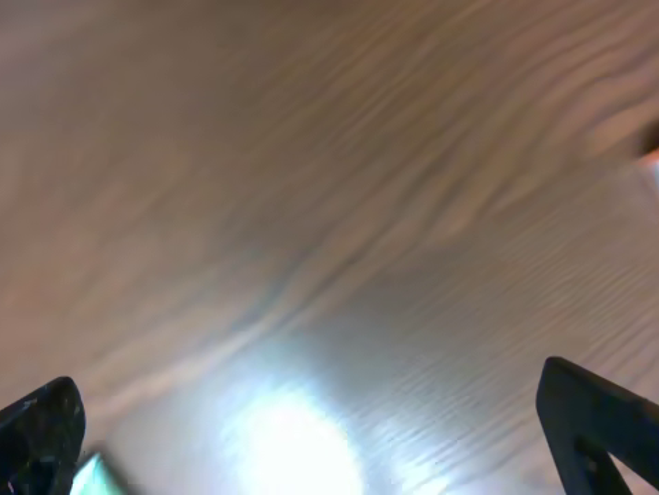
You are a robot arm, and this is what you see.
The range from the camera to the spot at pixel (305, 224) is 11 inches.
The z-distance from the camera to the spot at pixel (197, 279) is 11 inches.
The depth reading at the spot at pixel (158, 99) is 11 inches.
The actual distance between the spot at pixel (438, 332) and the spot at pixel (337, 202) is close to 4 inches.
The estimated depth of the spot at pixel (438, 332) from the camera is 12 inches.
